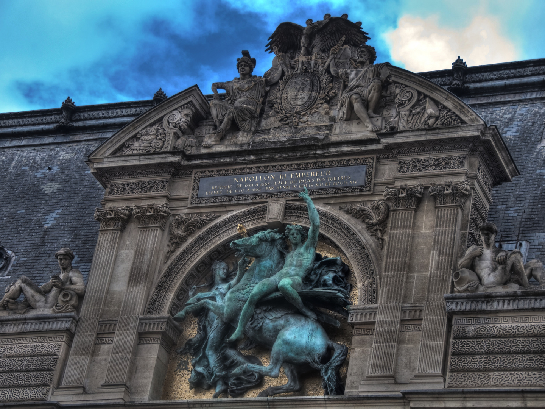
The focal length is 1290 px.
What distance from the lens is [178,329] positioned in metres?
27.2

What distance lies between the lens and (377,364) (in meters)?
24.3

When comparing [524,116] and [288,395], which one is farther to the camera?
[524,116]

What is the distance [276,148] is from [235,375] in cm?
524

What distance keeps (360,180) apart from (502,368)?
5767 mm

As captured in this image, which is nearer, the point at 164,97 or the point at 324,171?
the point at 324,171

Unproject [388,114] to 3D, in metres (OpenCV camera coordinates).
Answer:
(2.53, -1.95, 28.05)

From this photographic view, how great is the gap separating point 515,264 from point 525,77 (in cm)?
803

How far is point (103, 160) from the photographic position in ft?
96.1

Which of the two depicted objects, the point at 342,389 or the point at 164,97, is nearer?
the point at 342,389

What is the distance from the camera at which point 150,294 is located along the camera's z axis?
27454 mm

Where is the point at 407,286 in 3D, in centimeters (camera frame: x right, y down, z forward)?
(266, 161, 2528)

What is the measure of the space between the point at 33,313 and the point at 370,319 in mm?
7568

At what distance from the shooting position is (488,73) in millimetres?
31654

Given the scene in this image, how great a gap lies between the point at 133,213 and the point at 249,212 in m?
2.65

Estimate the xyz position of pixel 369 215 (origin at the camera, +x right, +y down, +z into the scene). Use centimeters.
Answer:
(200, 23, 2663)

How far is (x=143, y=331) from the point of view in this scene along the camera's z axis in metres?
26.8

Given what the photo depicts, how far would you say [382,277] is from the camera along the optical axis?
2556 centimetres

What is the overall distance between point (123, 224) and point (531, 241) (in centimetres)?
890

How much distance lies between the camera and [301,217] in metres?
27.4

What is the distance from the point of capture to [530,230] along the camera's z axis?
89.6 ft
